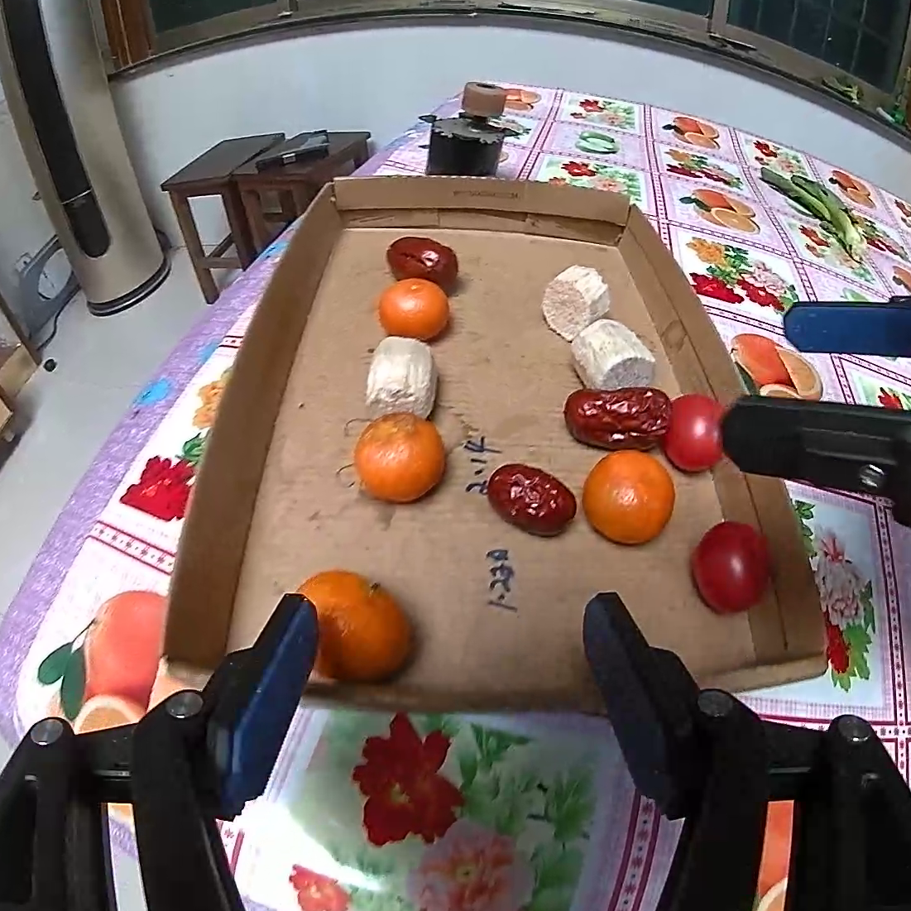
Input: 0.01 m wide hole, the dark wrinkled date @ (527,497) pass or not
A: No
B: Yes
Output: A
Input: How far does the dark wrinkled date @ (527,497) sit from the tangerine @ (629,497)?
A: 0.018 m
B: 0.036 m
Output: B
